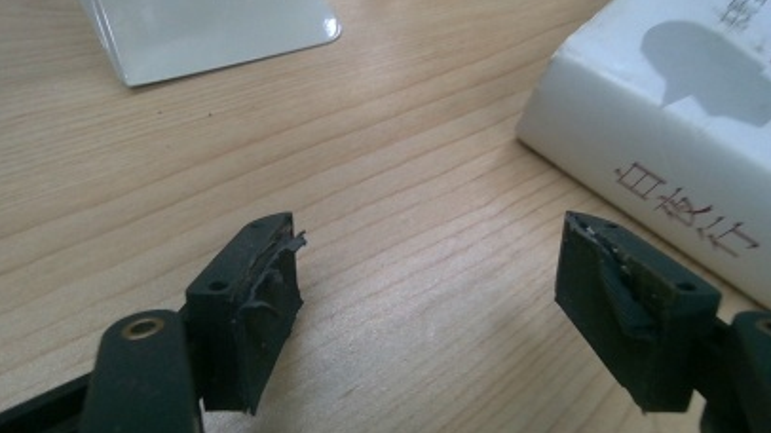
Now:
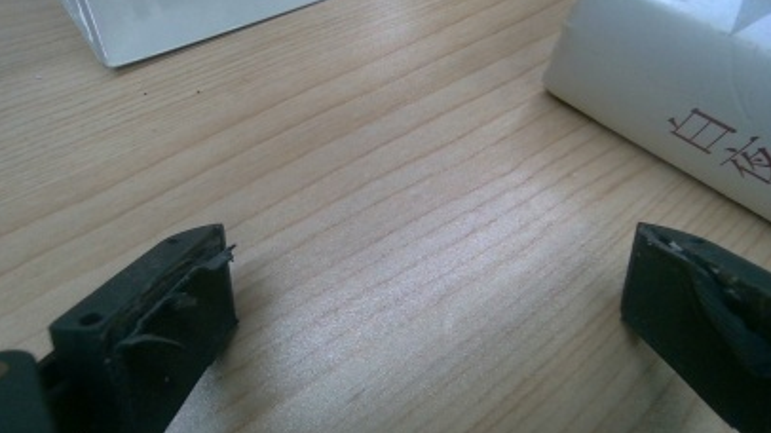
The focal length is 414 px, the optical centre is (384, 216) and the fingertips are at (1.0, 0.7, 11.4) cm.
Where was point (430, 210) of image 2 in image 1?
[417, 233]
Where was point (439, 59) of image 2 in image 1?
[428, 104]
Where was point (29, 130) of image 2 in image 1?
[45, 136]
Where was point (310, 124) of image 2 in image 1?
[312, 151]
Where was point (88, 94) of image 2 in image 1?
[104, 108]
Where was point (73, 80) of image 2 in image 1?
[89, 94]
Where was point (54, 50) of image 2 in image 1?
[71, 65]
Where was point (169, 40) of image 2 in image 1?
[185, 66]
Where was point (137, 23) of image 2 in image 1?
[157, 48]
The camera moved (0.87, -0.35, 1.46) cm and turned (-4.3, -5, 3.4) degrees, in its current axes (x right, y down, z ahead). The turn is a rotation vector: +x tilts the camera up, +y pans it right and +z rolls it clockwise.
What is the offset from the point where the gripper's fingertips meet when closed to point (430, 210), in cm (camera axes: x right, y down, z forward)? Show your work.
Same point in image 1: (417, 233)
Lens distortion: small
Without the rotation = (417, 233) rotated by (4.3, 5, -3.4) degrees = (454, 199)
Disparity in x = 454 − 430 = 24 px
Pixels from centre = 454 − 384 = 70 px
Depth = (focal length × move right − pixels from centre × move ahead) / disparity = (414 × 0.87 − 70 × 1.46) / 24 = (360.18 − 102.2) / 24 = 257.98 / 24 = 10.7 cm
Right of the camera = (x − centre x) × depth / focal length = (430 − 384) × 10.7 / 414 = 1.2 cm
Down from the camera = (y − centre y) × depth / focal length = (210 − 216) × 10.7 / 414 = -0.2 cm
Offset = (right, down, depth) − fingertips = (1.2, -0.2, 10.7) − (1.0, 0.7, 11.4) = (0.2, -0.9, -0.7) cm
If I closed now, would that point be between the fingertips? maybe
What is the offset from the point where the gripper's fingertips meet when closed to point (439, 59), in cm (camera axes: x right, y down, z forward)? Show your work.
Same point in image 1: (428, 104)
Lens distortion: small
Without the rotation = (428, 104) rotated by (4.3, 5, -3.4) degrees = (459, 65)
Disparity in x = 459 − 439 = 20 px
Pixels from centre = 459 − 384 = 75 px
Depth = (focal length × move right − pixels from centre × move ahead) / disparity = (414 × 0.87 − 75 × 1.46) / 20 = (360.18 − 109.5) / 20 = 250.68 / 20 = 12.5 cm
Right of the camera = (x − centre x) × depth / focal length = (439 − 384) × 12.5 / 414 = 1.7 cm
Down from the camera = (y − centre y) × depth / focal length = (59 − 216) × 12.5 / 414 = -4.7 cm
Offset = (right, down, depth) − fingertips = (1.7, -4.7, 12.5) − (1.0, 0.7, 11.4) = (0.7, -5.4, 1.1) cm
If I closed now, would that point be between the fingertips? no
